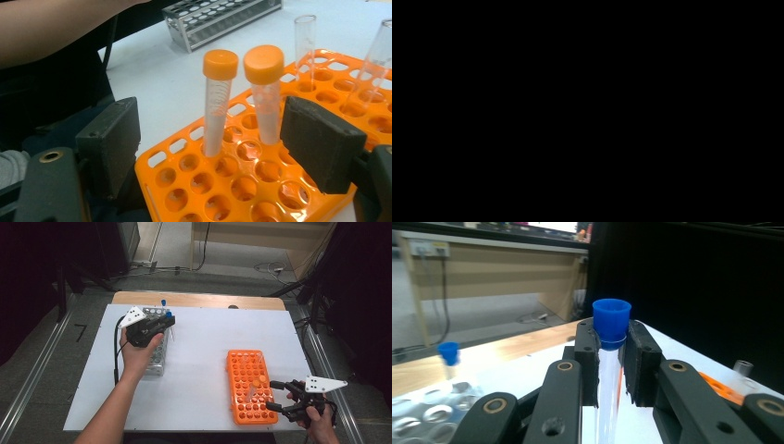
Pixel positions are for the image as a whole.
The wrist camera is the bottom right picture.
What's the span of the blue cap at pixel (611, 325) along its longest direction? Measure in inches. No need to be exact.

Roughly 1 inch.

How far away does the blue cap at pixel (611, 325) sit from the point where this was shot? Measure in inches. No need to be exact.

Roughly 4 inches.

